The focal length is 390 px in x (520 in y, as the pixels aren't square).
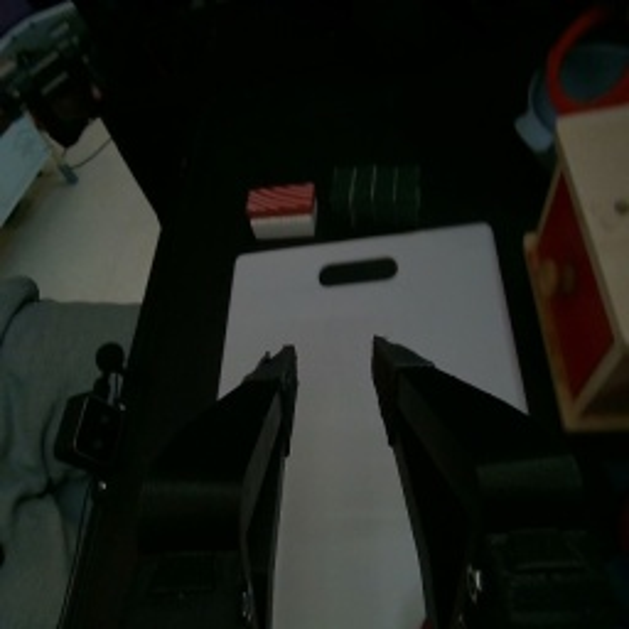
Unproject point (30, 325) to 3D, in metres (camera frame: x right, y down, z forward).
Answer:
(-0.413, 0.012, 0.554)

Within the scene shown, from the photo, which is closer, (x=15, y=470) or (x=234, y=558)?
(x=234, y=558)

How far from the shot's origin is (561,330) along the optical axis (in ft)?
0.997

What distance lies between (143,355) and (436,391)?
38.1 cm

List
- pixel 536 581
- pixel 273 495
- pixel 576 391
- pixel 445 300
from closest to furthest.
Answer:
pixel 536 581, pixel 273 495, pixel 576 391, pixel 445 300

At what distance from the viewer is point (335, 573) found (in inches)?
11.51

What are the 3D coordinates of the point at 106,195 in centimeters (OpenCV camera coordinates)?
(-98.7, -42.6, 181.5)

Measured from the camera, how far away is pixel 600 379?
0.247m

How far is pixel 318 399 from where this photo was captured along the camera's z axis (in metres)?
0.351

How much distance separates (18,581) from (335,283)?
0.424 m

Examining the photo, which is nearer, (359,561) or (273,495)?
(273,495)

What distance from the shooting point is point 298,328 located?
0.385 metres

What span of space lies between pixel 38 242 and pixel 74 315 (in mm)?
1595

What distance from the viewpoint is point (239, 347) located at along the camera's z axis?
0.390m

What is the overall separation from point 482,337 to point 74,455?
0.370m

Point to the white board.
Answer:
(372, 332)

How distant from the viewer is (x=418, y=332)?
35.6cm

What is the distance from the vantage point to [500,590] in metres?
0.065
